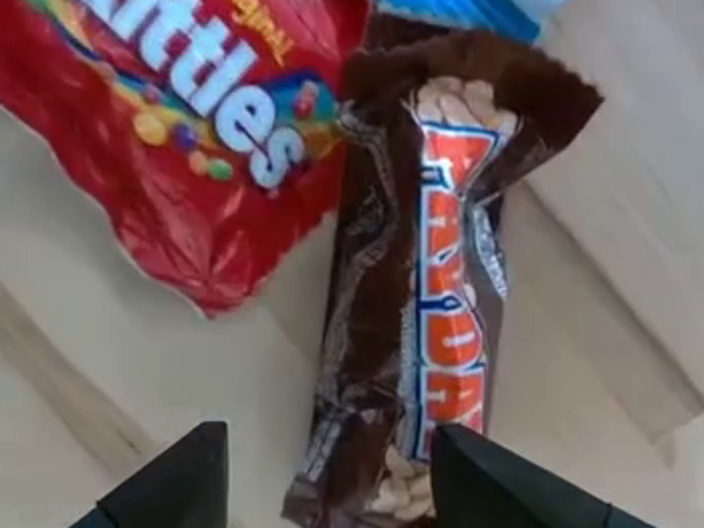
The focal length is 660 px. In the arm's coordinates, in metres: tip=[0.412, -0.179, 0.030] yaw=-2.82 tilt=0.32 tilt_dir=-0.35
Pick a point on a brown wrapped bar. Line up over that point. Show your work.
Brown wrapped bar: pixel (420, 323)
Spot straight below the gripper: (354, 449)
Offset right in the picture: about 0.011 m
Offset up in the picture: about 0.023 m
Picture right, in the arm's axes = (cos(yaw), sin(yaw)) = (cos(-2.82), sin(-2.82)) = (-0.949, -0.316)
Picture up, in the arm's axes = (-sin(yaw), cos(yaw)) = (0.316, -0.949)
Move = offset right * picture right + offset up * picture up = 0.011 * (-0.949, -0.316) + 0.023 * (0.316, -0.949) = (-0.003, -0.025) m
New position = tip + move = (0.412, -0.179) + (-0.003, -0.025) = (0.409, -0.204) m
Distance to move = sqrt((-0.003)^2 + (-0.025)^2) = 0.025 m
Lined up before moving (within 0.02 m)? 0.025 >= 0.02, so no
